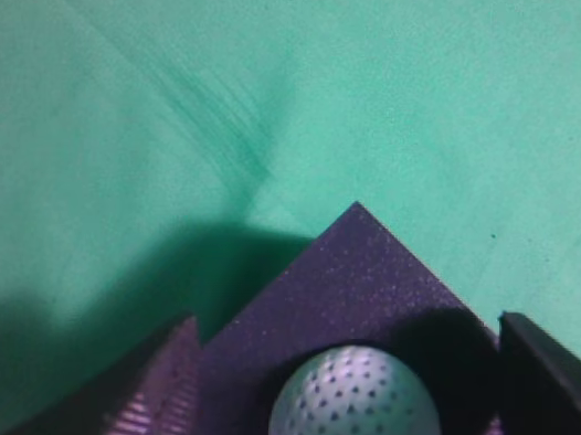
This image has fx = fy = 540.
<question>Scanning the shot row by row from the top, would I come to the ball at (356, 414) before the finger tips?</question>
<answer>no</answer>
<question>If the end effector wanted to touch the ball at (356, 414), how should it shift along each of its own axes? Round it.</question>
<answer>right by 0.00 m; down by 0.02 m; back by 0.01 m</answer>
